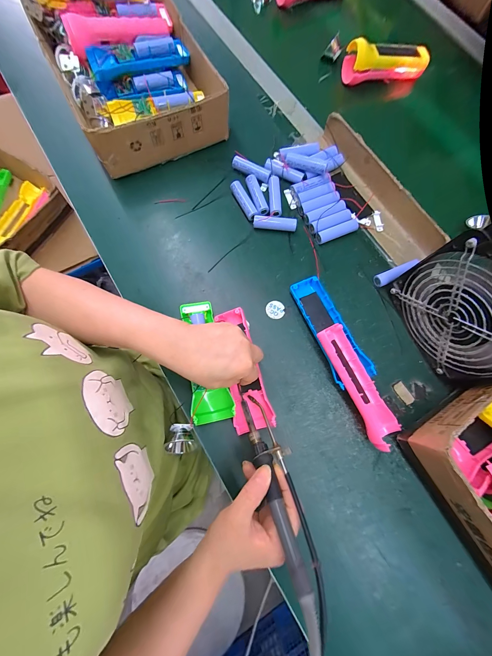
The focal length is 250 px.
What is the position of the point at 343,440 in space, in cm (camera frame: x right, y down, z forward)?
(12.5, 14.4, 32.8)

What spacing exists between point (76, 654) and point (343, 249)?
46.9 cm

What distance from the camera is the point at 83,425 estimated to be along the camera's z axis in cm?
18.4

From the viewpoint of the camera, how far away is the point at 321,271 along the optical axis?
381 millimetres

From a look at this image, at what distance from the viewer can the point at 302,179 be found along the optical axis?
16.13 inches

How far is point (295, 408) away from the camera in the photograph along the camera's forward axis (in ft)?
1.10

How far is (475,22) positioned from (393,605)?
1.03 meters

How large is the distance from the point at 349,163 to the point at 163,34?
367 millimetres

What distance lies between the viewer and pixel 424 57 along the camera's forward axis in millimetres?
464

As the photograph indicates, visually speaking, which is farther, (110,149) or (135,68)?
(135,68)

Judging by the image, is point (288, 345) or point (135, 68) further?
point (135, 68)

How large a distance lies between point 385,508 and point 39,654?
33.3 cm

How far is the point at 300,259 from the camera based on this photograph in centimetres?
38.8

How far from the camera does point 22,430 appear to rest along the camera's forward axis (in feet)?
0.50

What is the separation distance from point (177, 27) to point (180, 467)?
0.71 meters

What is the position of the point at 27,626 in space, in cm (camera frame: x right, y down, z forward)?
(-11.7, 16.0, 13.6)

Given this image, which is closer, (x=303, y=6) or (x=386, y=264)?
(x=386, y=264)

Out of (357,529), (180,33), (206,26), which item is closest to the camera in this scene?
(357,529)

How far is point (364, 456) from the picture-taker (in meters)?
0.32

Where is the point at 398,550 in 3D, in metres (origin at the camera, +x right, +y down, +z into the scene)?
(0.181, 0.263, 0.302)

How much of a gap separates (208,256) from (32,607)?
36.4 centimetres

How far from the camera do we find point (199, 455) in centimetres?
39.8

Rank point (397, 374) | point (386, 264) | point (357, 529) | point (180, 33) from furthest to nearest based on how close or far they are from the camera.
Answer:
point (180, 33) → point (386, 264) → point (397, 374) → point (357, 529)
